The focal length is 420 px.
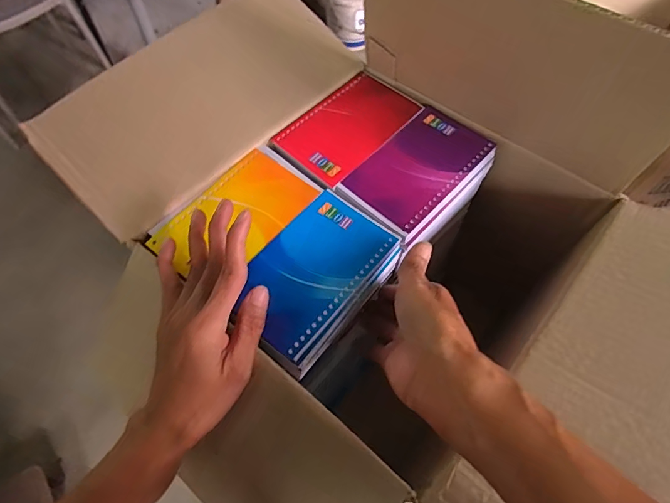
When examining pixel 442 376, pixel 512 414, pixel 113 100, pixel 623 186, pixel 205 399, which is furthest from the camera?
pixel 113 100

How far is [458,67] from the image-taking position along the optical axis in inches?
15.88

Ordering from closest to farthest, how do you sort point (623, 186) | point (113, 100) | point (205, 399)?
point (205, 399), point (623, 186), point (113, 100)

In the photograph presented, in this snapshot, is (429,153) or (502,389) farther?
(429,153)

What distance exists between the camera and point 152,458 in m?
0.273

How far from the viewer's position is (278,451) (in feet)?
0.954

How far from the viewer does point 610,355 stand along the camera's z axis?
0.280 m

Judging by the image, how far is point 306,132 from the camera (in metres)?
0.405

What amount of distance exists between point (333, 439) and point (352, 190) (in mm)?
205

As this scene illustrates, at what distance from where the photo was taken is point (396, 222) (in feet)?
1.166

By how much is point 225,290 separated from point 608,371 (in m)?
0.259

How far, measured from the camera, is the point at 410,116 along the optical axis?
414 mm

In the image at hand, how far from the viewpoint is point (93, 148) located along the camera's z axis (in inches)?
15.09

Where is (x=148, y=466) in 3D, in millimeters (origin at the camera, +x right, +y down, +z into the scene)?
(-123, 141, 273)

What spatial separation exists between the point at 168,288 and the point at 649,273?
1.178 feet

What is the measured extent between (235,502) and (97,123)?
13.71 inches

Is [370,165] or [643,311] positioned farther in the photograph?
[370,165]

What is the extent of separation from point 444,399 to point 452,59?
323mm

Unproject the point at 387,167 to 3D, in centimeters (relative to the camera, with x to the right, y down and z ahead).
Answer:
(4.8, -7.7, 38.4)

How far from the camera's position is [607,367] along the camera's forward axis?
27.7cm

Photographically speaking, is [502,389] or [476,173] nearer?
[502,389]

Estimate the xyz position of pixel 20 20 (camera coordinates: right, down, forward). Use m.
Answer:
(-1.415, -1.039, 1.872)

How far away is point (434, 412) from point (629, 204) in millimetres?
263
